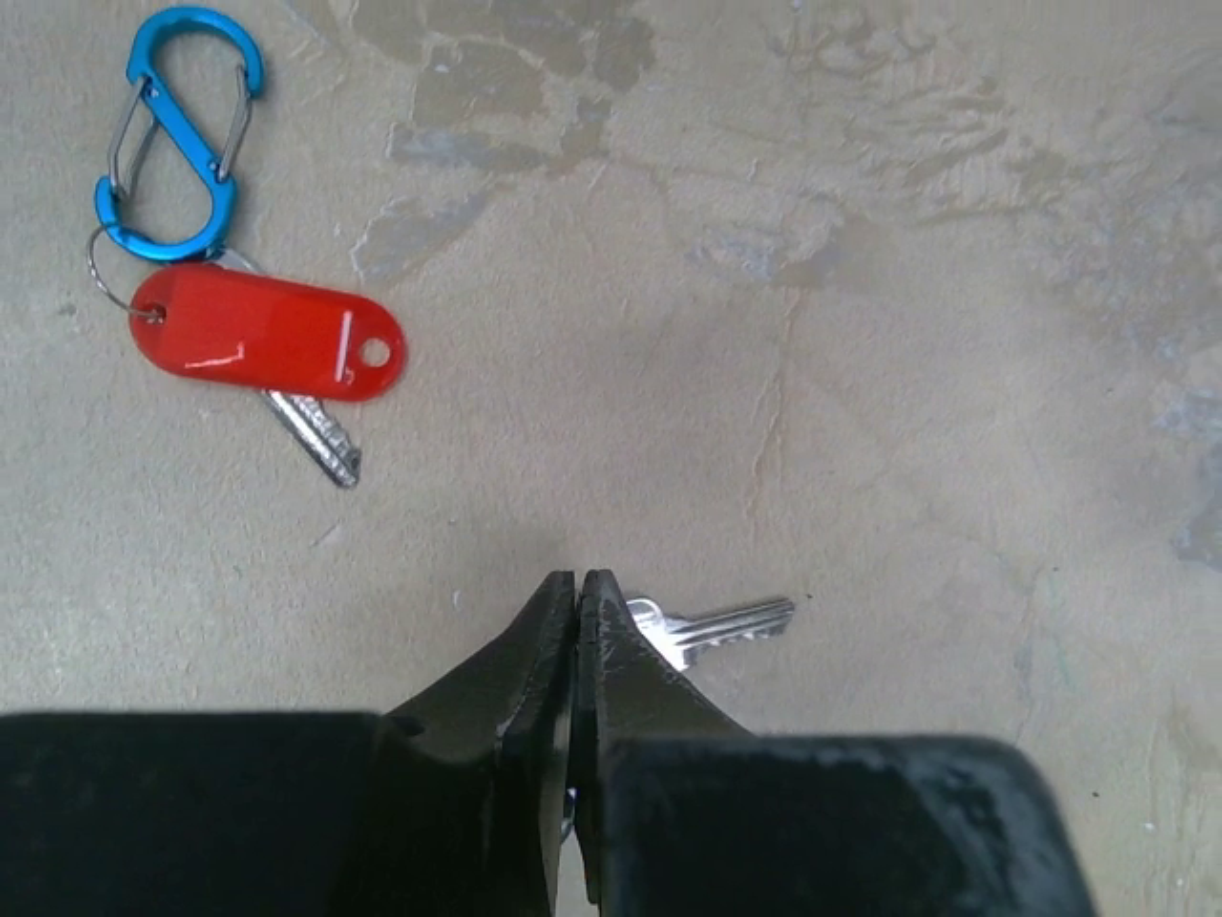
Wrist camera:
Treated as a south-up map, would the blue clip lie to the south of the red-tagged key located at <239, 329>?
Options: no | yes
yes
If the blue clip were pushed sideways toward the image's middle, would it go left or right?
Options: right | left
right
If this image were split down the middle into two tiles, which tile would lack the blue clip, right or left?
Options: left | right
right
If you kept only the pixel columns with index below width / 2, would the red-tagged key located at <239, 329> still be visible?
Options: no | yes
yes
